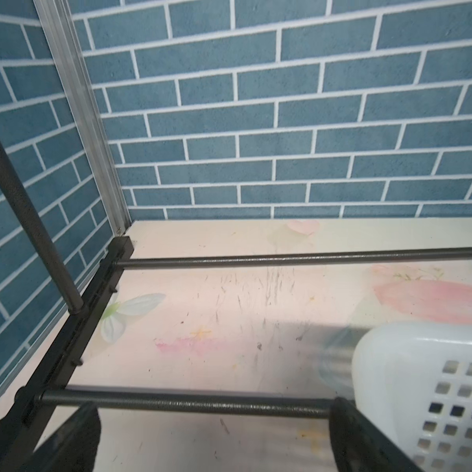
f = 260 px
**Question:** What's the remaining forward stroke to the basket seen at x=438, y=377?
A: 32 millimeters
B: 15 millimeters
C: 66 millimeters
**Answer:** A

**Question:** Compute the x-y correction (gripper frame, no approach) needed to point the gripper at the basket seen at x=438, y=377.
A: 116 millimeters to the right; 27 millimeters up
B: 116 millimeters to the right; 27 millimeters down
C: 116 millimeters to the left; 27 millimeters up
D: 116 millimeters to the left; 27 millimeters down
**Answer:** B

